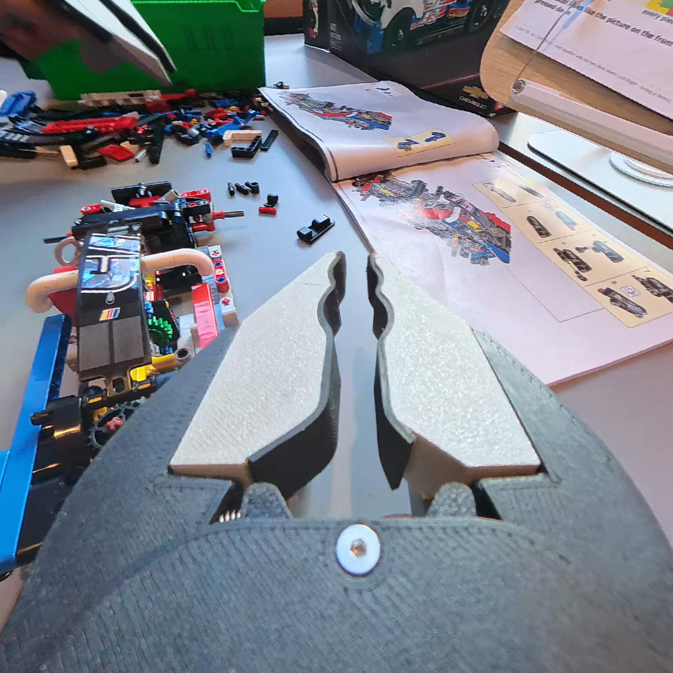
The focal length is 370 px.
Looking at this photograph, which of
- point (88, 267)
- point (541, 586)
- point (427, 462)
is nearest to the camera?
point (541, 586)

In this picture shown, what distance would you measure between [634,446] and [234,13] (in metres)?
0.580

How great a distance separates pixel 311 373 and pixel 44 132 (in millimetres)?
477

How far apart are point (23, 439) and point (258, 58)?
0.527m

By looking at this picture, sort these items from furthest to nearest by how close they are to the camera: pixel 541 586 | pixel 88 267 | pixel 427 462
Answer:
pixel 88 267 → pixel 427 462 → pixel 541 586

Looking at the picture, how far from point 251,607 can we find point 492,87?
17.56 inches

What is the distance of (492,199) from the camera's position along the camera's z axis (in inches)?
12.36

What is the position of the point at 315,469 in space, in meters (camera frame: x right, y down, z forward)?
(-0.004, 0.025, 0.077)

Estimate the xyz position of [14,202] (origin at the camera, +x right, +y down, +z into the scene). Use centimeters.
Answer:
(-27.1, -11.6, 32.0)

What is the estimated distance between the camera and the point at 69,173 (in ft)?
1.151

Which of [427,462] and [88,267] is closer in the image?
[427,462]

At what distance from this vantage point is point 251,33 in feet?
1.454

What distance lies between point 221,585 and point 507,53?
455mm

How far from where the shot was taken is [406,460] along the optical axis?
0.073m

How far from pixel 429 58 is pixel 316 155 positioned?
0.271m

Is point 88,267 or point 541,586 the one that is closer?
point 541,586

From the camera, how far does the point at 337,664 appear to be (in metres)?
0.045

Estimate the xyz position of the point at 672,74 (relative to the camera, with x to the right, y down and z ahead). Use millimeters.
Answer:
(248, -193, 238)

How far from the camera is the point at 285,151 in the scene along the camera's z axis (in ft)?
1.258

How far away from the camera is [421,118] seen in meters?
0.391

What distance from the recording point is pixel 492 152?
37.7cm

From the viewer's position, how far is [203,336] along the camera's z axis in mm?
172
